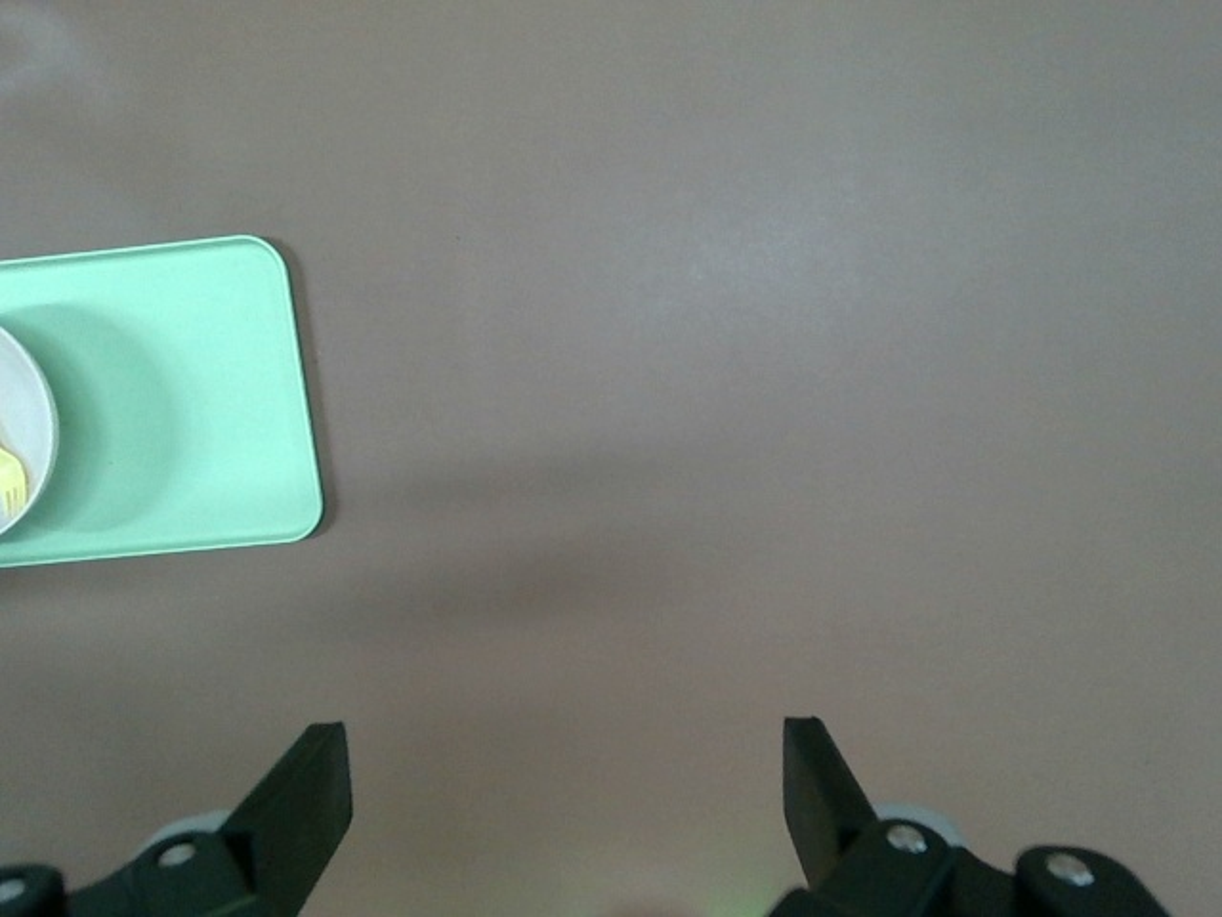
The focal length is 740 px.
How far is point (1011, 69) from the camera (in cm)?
58.3
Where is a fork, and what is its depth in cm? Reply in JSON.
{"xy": [10, 467], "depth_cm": 65.3}
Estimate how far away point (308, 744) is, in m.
0.138
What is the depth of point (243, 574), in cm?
67.3
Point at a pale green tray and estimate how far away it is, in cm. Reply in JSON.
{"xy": [163, 344], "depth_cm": 63.8}
